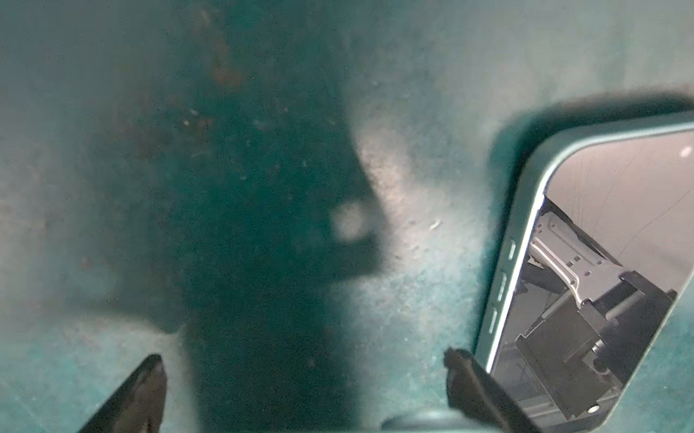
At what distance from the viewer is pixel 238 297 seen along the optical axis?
106 mm

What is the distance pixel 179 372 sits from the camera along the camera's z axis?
0.373 feet

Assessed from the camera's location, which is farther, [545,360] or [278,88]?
[545,360]

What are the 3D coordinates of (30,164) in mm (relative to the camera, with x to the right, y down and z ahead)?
(-68, -10, 70)

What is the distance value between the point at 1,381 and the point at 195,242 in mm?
68

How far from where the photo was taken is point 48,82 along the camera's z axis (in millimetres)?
63

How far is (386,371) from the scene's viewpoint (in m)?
0.14

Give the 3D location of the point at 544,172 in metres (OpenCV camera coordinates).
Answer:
(0.050, -0.011, 0.102)

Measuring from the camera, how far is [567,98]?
0.341 ft

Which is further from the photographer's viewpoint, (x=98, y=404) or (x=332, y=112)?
(x=98, y=404)

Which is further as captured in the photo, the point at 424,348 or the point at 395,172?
the point at 424,348

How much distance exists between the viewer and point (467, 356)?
0.10 metres

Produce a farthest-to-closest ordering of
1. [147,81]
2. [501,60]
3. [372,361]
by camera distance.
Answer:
[372,361]
[501,60]
[147,81]

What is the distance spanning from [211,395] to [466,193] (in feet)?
0.33

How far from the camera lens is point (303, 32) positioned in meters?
0.07

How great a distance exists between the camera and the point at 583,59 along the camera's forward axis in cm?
9.9

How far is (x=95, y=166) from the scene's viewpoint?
7.4 cm

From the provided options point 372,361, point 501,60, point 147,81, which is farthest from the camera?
point 372,361

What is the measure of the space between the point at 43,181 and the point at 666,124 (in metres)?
0.16

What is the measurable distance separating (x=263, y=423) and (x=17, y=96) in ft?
0.40

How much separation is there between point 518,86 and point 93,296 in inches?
4.76

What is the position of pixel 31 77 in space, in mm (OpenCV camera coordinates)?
(-62, -25, 62)
